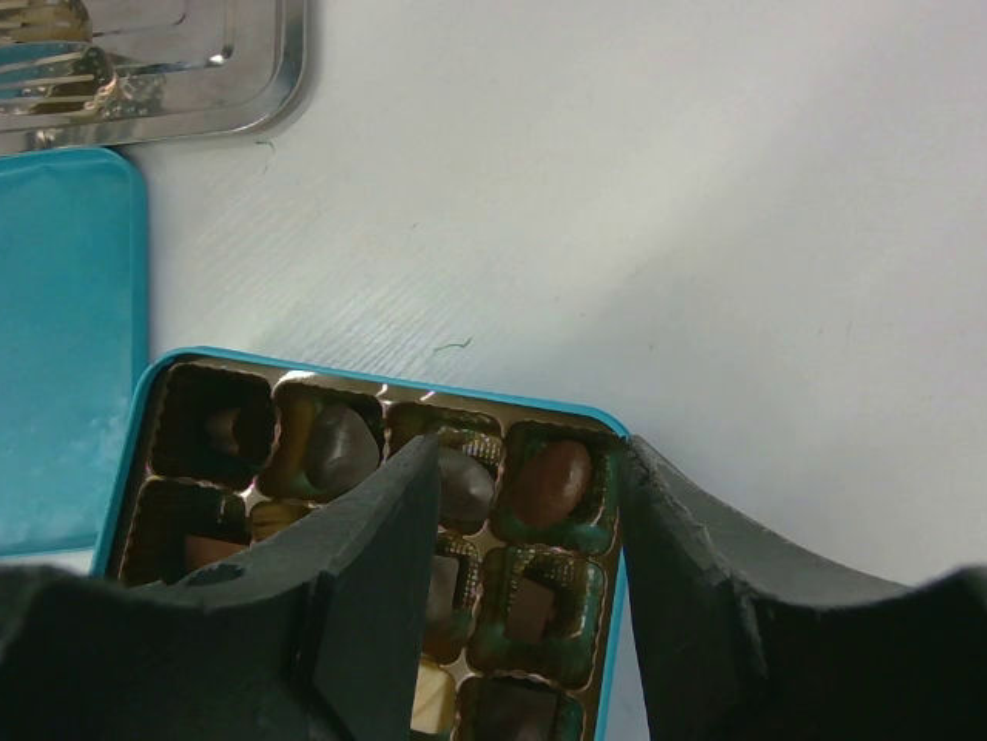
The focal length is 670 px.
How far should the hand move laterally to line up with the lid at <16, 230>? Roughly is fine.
25cm to the left, roughly.
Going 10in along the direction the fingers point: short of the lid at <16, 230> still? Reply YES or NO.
NO.
